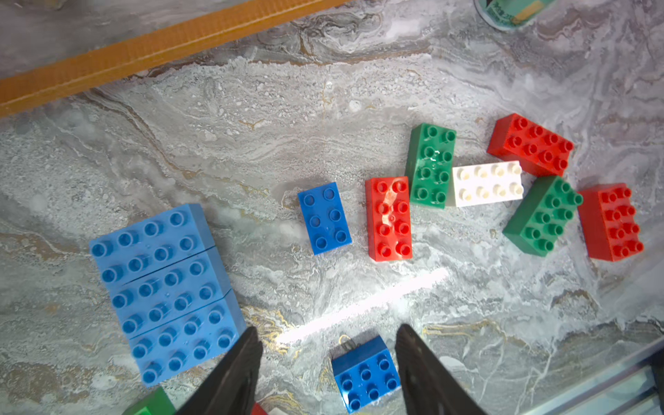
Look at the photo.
If the robot visits the dark-blue brick near (364, 373) first and then the joined light-blue block near (164, 290), which way does it travel between them, right or left?
left
Of the two ends of the x-interval covering the dark-blue brick near (364, 373) and the joined light-blue block near (164, 290), which, left or right, is set by the joined light-blue block near (164, 290)?
left
